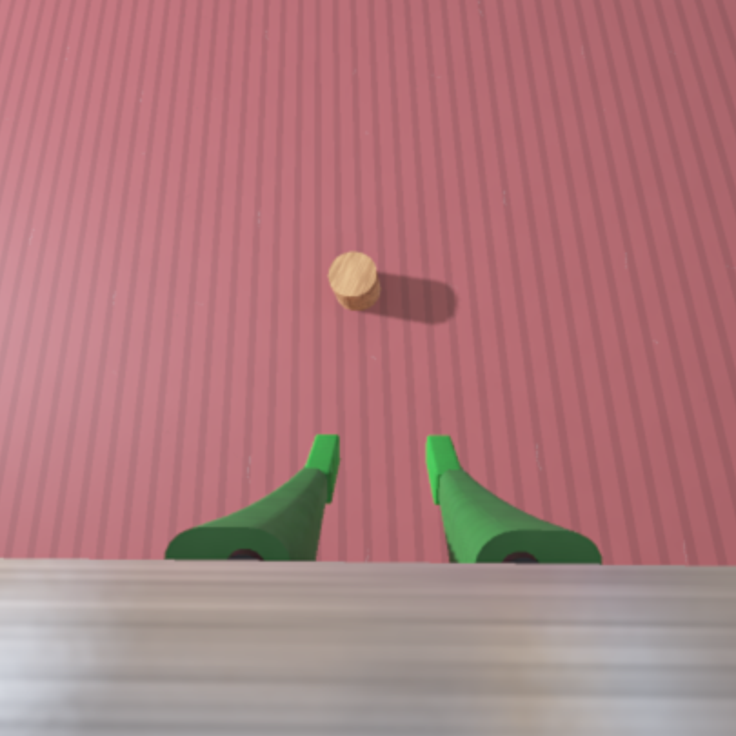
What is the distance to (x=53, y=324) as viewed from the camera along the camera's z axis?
1.178 ft

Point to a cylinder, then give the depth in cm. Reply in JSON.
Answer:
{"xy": [355, 280], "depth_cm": 31.0}

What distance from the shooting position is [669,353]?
303 millimetres

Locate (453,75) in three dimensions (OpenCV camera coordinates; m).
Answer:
(0.069, -0.233, 0.370)

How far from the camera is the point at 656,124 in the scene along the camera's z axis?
34.0 cm

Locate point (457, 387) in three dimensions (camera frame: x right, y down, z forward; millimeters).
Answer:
(58, 13, 314)

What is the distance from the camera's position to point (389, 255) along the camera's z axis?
0.341m

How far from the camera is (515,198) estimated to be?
340 millimetres

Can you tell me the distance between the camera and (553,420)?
303 mm

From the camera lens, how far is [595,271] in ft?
1.052

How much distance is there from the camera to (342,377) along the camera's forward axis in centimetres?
32.5

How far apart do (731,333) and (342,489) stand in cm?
26.5
